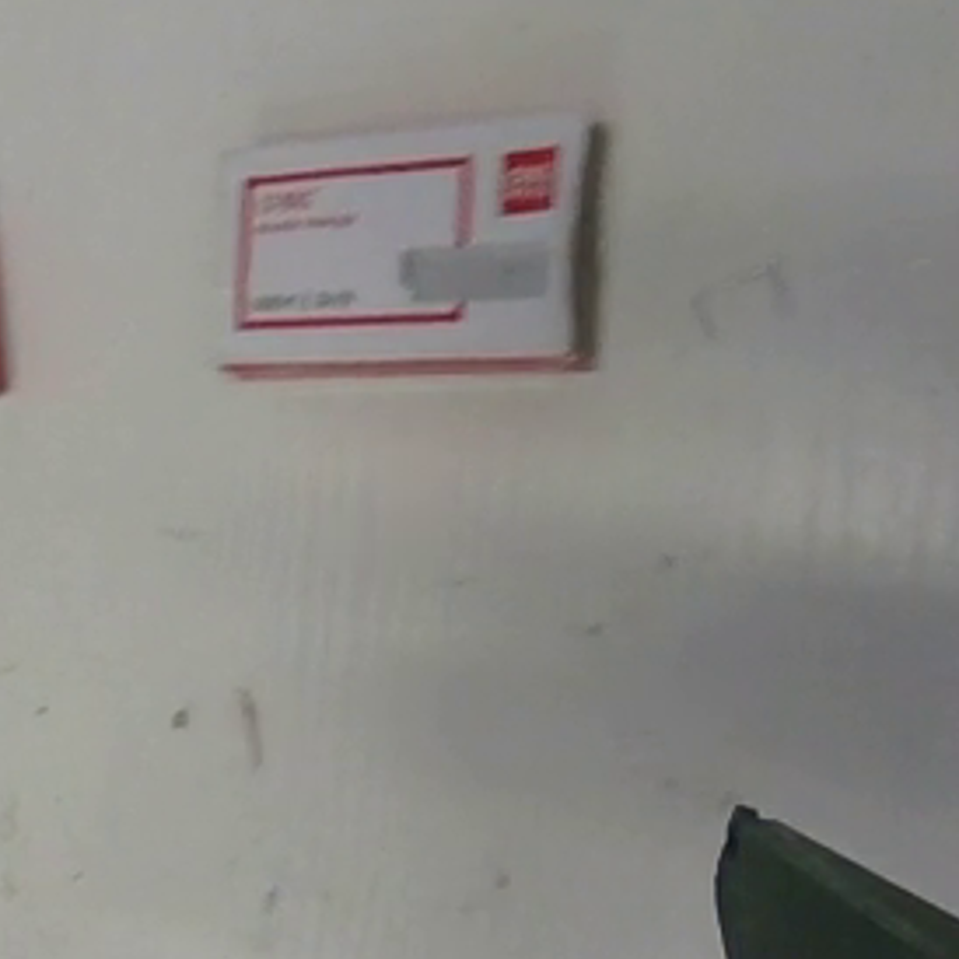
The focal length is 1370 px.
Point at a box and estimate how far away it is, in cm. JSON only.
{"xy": [393, 250], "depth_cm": 22.7}
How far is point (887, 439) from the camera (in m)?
0.206
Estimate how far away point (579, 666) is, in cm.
23.1
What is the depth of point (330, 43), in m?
0.242
